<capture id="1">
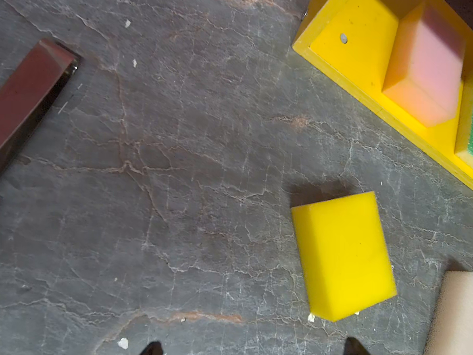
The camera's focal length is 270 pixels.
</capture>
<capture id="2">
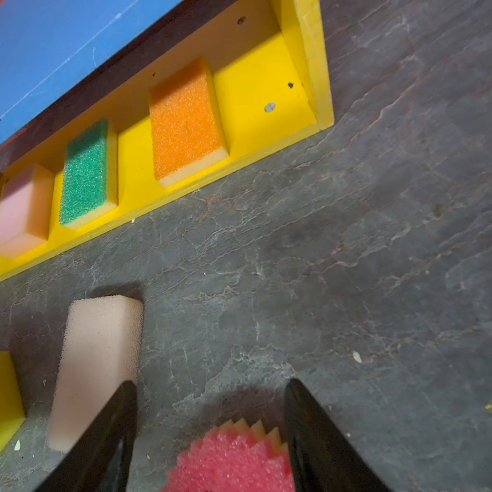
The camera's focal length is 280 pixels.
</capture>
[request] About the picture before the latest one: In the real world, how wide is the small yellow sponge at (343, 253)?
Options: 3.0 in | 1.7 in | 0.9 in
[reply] 3.0 in
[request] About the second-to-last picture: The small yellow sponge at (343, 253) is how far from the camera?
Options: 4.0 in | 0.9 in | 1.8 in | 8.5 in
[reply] 8.5 in
